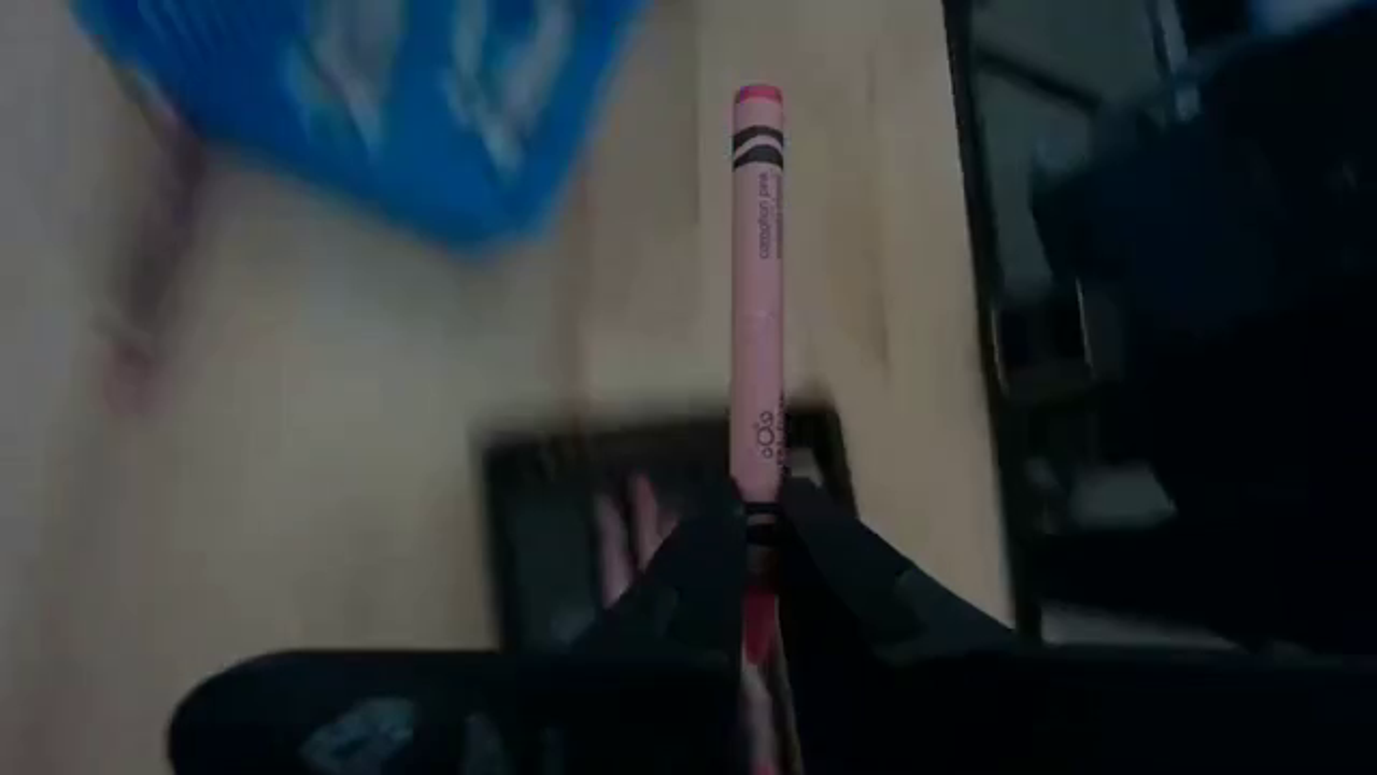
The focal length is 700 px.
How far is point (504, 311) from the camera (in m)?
0.238
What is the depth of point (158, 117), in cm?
20.6
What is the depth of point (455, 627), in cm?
21.1
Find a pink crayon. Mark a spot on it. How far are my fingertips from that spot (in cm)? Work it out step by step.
Where the fingertips would meet: pixel (757, 515), depth ≈ 11.0 cm
Pink crayon: pixel (758, 117), depth ≈ 10.8 cm
Forward = object depth − fingertip depth = 10.8 − 11.0 = -0.2 cm
Right of the fingertips ≈ 0.0 cm
Down from the fingertips ≈ -6.2 cm
Total distance = √(forward² + right² + down²) = √((-0.2)² + 0.0² + (-6.2)²) = 6.2 cm
